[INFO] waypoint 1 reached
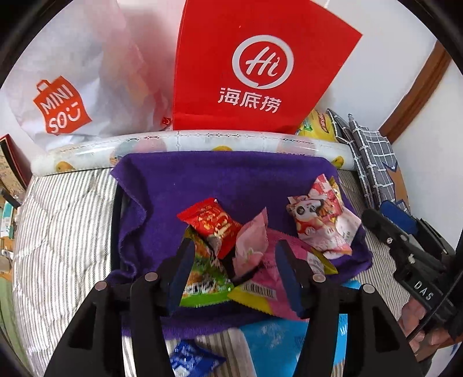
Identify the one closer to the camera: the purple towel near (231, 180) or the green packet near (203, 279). The green packet
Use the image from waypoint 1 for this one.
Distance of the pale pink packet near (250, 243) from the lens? 15.8cm
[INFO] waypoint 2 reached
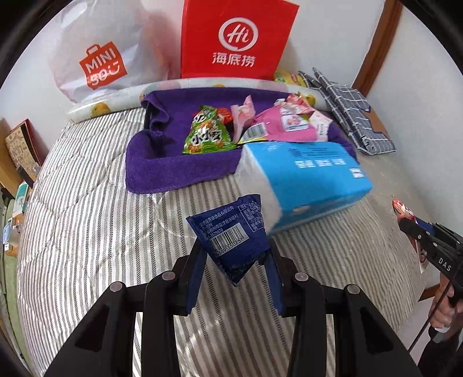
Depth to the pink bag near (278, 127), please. 19.2cm
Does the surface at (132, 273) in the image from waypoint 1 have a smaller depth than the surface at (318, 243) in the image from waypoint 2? Yes
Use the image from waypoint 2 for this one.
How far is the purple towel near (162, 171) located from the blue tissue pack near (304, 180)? 14.1cm
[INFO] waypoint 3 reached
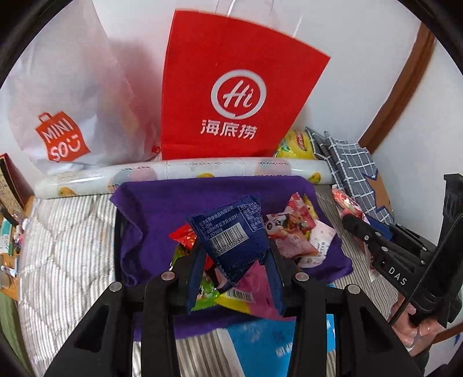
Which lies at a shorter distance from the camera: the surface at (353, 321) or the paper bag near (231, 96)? The surface at (353, 321)
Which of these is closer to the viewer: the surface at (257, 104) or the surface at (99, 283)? The surface at (99, 283)
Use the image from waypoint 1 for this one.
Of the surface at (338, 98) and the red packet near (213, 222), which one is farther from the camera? The surface at (338, 98)
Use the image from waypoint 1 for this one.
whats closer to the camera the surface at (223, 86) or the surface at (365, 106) The surface at (223, 86)
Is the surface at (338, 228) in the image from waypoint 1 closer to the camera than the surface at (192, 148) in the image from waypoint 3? Yes
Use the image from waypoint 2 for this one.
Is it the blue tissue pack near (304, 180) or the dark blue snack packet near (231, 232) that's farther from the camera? The blue tissue pack
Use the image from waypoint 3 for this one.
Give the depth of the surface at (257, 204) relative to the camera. 11.5cm
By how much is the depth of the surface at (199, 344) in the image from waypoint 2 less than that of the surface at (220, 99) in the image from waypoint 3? 12.7cm
